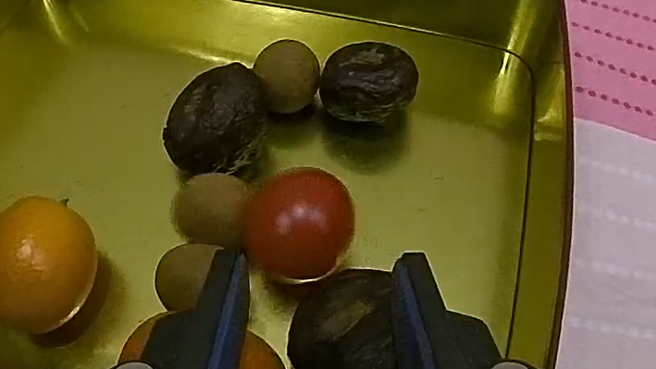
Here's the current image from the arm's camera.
width (the reddish fruit at [302, 215]) (cm)	2.9
the golden tin tray at [50, 52] range from camera (cm)	22.8
distance camera to the reddish fruit at [302, 215] (cm)	14.5
